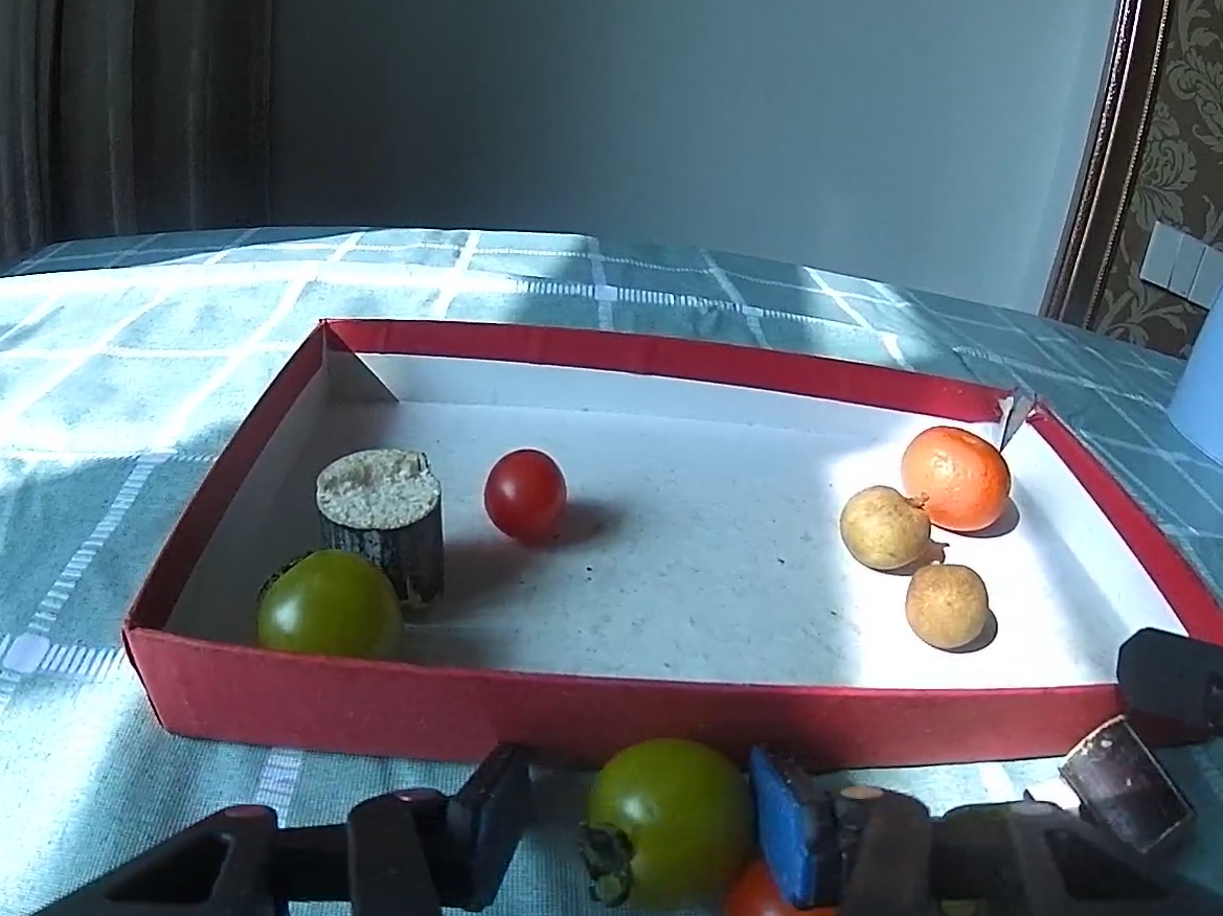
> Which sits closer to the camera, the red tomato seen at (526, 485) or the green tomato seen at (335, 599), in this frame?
green tomato
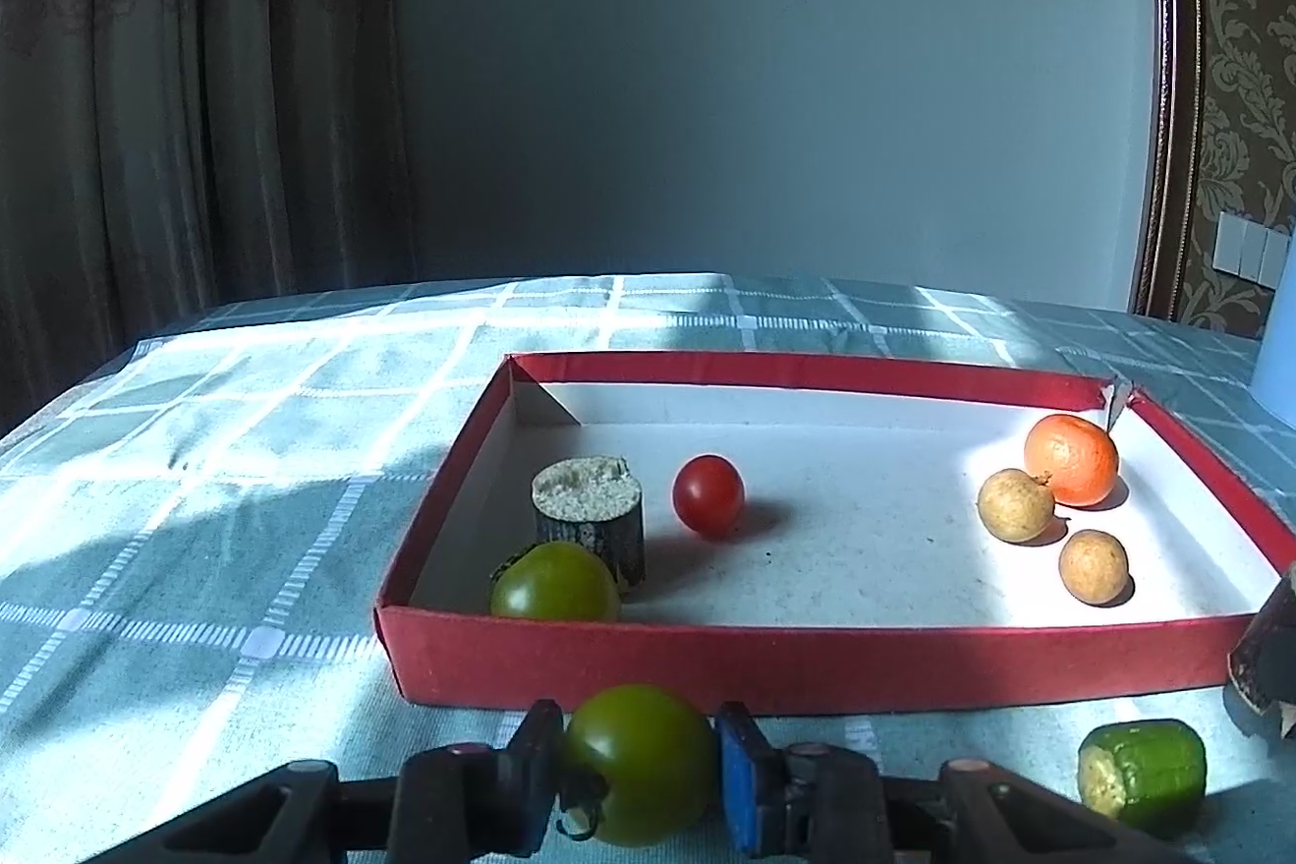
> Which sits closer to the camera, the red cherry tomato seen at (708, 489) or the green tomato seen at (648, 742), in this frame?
green tomato
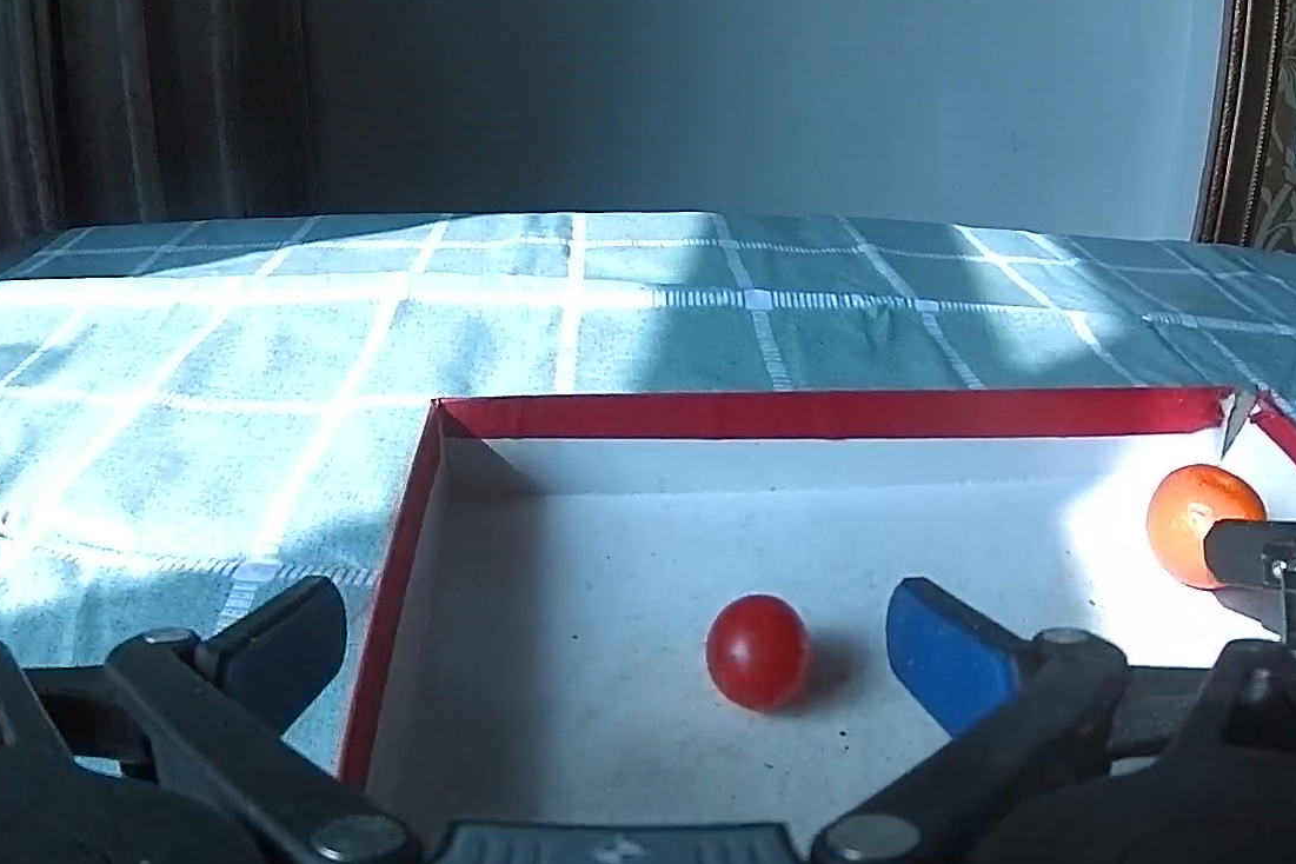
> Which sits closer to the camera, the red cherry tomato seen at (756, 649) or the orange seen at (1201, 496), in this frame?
red cherry tomato
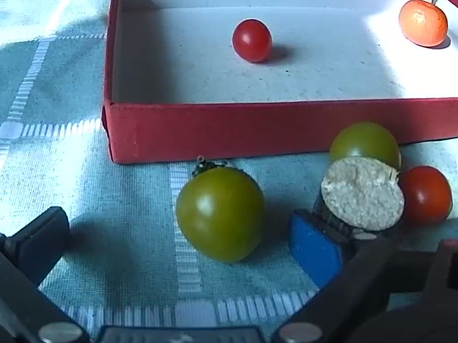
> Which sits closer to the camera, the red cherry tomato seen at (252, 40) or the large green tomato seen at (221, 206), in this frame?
large green tomato
